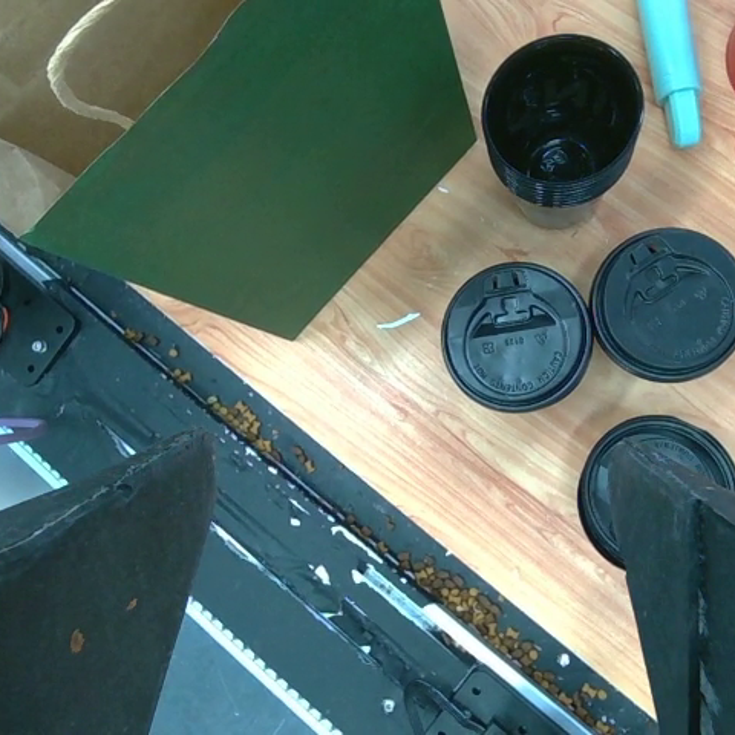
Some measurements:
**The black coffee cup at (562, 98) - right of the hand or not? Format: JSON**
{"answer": true}

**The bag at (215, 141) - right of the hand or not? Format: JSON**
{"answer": false}

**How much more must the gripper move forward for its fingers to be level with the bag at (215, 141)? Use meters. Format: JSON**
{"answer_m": 0.173}

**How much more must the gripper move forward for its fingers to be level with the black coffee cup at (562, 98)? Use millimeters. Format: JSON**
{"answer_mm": 312}

